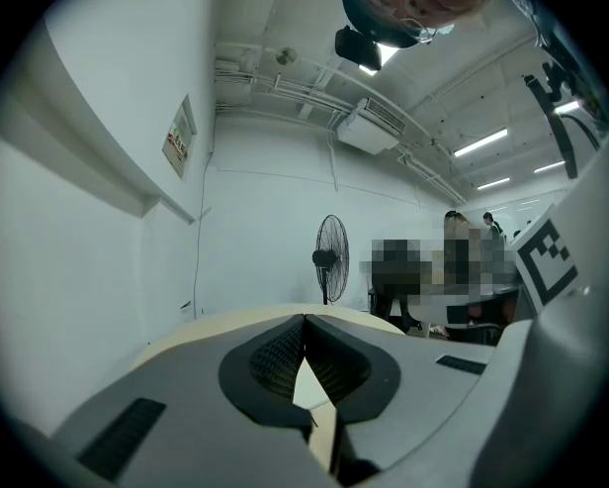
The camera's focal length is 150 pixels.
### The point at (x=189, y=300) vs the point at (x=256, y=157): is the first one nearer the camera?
Yes

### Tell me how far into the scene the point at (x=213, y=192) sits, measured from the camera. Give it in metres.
1.55m

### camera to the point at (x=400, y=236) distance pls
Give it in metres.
2.86m

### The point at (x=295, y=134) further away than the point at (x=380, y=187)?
No

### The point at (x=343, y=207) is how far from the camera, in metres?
2.29m

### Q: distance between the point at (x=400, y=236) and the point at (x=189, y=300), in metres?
3.66m

